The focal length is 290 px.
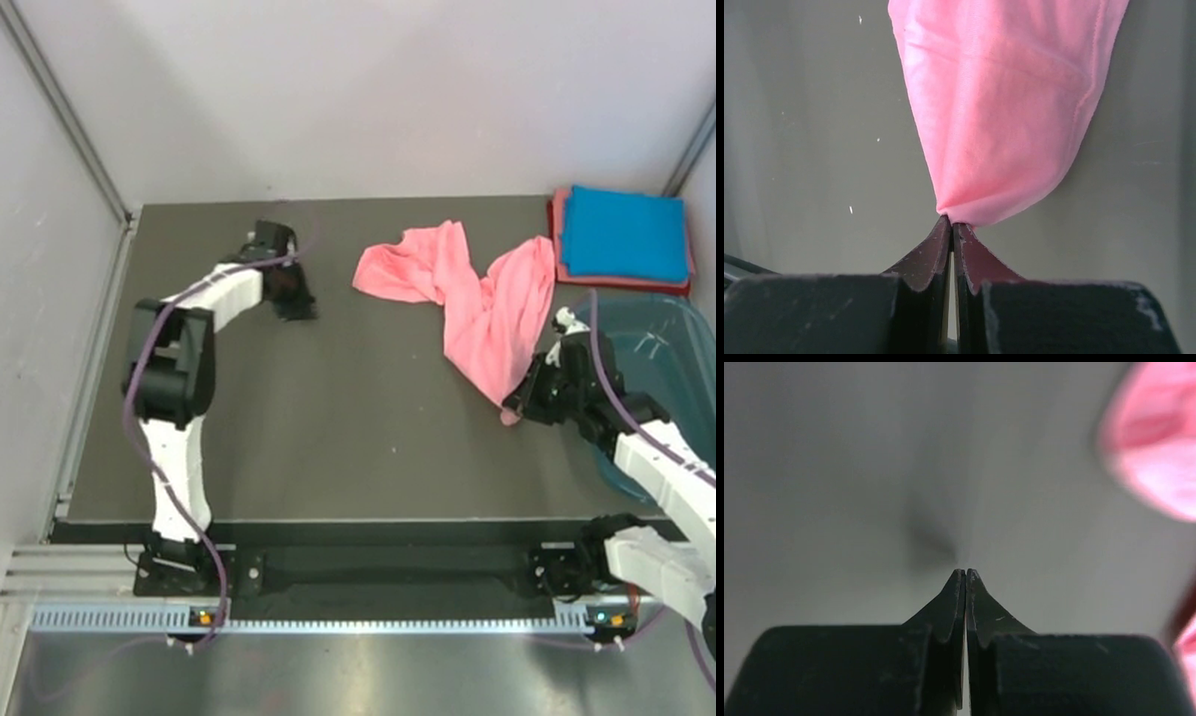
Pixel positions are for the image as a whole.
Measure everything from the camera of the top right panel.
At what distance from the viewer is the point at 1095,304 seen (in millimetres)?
32

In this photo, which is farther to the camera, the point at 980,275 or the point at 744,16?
the point at 744,16

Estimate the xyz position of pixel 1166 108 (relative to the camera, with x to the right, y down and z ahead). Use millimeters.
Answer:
(119, -41, 165)

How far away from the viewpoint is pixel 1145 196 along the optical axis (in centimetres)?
17.9

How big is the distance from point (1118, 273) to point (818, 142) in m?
0.309

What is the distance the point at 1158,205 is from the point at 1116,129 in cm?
5.4

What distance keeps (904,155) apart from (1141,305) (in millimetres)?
245

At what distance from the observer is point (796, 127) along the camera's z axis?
33.0 centimetres

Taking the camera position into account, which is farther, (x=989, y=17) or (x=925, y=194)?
(x=925, y=194)

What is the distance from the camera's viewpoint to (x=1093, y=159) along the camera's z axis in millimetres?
189

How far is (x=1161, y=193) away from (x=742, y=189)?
1.657 ft

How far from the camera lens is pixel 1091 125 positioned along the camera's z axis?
0.185 meters

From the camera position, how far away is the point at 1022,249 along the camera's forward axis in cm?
22.7

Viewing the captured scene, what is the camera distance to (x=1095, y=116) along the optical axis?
18.4 cm

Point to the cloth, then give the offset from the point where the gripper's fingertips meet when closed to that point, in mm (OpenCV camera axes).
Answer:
(1004, 110), offset (28, -57, 5)

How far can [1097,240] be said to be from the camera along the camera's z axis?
198 mm

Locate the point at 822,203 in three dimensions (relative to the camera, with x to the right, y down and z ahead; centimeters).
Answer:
(-16.0, 2.8, 33.5)

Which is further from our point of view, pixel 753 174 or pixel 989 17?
pixel 753 174
